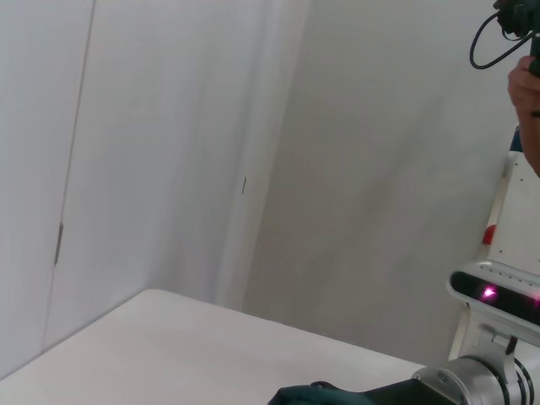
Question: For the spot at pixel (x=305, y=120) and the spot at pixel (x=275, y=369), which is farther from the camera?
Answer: That's the spot at pixel (x=305, y=120).

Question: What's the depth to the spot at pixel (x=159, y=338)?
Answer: Its depth is about 658 millimeters.

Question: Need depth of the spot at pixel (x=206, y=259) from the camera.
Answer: That's 1092 millimeters.

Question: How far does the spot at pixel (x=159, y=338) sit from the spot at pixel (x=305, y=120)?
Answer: I get 1061 millimeters.

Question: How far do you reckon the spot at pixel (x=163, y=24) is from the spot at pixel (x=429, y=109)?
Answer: roughly 1096 millimeters

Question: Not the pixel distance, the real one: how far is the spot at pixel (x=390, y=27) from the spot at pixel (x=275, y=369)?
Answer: approx 1187 millimeters

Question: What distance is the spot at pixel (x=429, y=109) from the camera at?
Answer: Estimated at 1536 millimeters.

